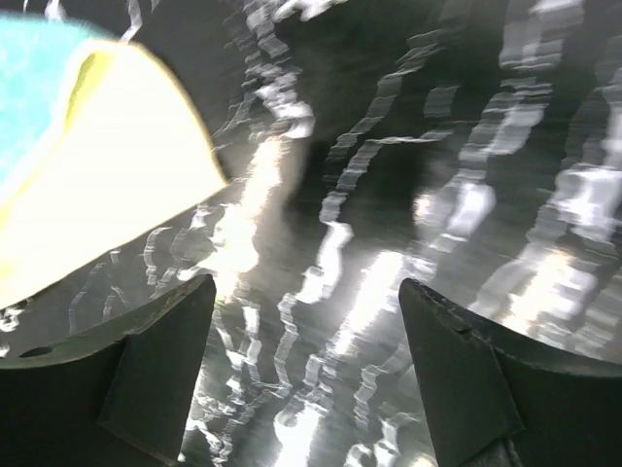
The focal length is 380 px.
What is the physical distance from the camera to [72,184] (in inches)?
8.38

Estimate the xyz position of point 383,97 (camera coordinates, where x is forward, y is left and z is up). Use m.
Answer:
(0.189, -0.036, 0.070)

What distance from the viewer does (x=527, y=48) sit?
17.6 centimetres

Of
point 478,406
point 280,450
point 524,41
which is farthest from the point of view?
point 280,450

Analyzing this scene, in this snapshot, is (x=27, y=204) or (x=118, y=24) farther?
(x=27, y=204)

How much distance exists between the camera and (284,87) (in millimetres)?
193

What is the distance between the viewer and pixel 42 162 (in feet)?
0.684

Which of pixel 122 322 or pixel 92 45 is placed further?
pixel 92 45

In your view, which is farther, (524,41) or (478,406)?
(524,41)

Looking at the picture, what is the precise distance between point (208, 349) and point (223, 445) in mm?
77

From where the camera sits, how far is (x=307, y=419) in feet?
0.821

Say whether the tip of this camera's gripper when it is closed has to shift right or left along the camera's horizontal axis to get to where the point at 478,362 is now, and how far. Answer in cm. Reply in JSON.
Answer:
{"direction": "right", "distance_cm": 3.8}

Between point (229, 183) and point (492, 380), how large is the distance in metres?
0.168

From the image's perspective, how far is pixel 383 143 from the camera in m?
0.195

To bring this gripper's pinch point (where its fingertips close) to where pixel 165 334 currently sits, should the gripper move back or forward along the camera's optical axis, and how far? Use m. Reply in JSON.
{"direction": "back", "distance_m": 0.050}

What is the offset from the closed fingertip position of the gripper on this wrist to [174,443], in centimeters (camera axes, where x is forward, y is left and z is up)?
(-4.2, 3.7, -3.9)

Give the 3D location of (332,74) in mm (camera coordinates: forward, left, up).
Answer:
(189, -10, 81)

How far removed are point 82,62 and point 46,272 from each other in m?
0.126

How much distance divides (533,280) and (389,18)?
0.156 m

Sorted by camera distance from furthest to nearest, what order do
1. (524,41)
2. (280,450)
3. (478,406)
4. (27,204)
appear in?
1. (280,450)
2. (27,204)
3. (524,41)
4. (478,406)

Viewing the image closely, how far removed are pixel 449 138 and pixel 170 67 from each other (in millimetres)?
149

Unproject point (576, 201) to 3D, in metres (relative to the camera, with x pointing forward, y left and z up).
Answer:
(0.193, -0.136, 0.018)

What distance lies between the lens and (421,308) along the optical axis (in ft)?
0.405

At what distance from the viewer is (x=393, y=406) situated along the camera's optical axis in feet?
0.786

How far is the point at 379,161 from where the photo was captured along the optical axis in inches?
7.79

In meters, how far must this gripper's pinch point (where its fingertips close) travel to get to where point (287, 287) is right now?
0.077
